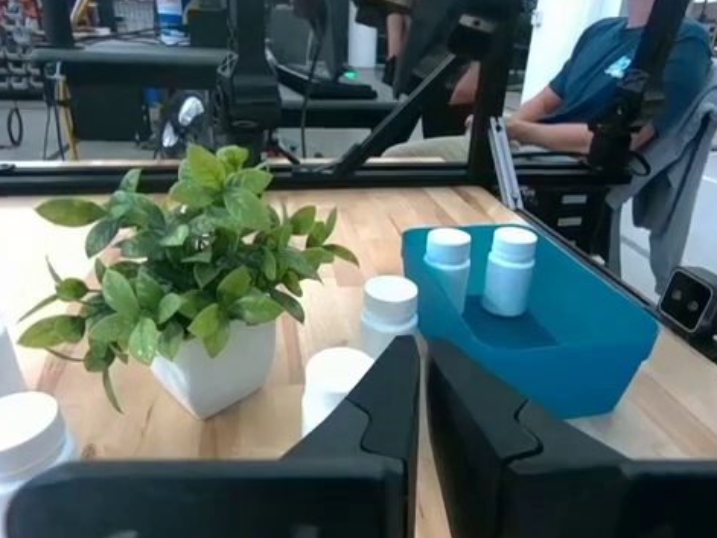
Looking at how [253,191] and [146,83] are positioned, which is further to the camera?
[146,83]

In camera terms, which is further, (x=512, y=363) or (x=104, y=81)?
(x=104, y=81)

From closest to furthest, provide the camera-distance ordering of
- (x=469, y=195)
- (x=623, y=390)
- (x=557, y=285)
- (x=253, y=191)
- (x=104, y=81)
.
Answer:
(x=253, y=191) < (x=623, y=390) < (x=557, y=285) < (x=469, y=195) < (x=104, y=81)

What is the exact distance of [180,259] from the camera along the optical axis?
0.809 feet

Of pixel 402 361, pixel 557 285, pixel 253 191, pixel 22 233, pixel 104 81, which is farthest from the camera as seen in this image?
pixel 104 81

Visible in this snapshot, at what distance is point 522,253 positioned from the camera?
0.416m

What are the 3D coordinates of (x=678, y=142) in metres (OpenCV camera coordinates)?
(0.607, -0.240, 0.904)

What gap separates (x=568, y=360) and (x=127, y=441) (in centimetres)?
27.5

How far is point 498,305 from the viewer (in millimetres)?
446

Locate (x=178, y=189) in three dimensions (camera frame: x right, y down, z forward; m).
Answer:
(-0.085, -0.038, 0.237)

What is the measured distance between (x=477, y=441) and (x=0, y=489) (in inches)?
8.59

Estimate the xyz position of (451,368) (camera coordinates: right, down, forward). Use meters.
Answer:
(0.017, 0.018, 0.087)

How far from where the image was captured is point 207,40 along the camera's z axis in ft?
3.900

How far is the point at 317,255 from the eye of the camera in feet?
0.955

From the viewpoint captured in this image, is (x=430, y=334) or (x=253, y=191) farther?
(x=430, y=334)

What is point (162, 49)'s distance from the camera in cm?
109.5

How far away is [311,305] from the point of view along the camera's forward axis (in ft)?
1.484

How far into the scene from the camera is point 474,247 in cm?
46.7

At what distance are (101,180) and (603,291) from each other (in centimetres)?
65.2

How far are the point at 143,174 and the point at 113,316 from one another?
0.553m

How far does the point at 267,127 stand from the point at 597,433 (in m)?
0.562

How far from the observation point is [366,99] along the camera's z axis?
1.120 m

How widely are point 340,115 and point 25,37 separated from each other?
12.764 ft
